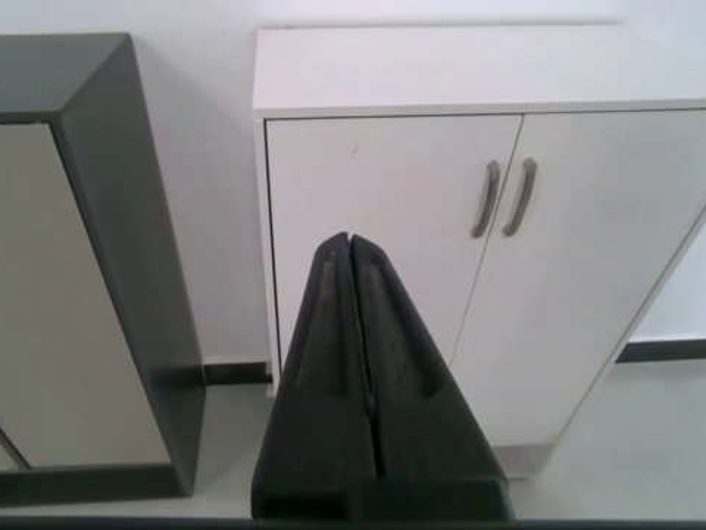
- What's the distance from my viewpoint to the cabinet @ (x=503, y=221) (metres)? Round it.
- About 0.53 metres.
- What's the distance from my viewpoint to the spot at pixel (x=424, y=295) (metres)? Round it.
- About 0.58 metres.
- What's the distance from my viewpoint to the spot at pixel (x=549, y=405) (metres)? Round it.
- About 0.78 metres.
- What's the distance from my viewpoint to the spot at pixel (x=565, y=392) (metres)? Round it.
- About 0.76 metres.
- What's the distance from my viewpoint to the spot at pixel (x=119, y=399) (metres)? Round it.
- About 0.64 metres.
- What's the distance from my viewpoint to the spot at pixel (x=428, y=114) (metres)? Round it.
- About 0.45 metres.
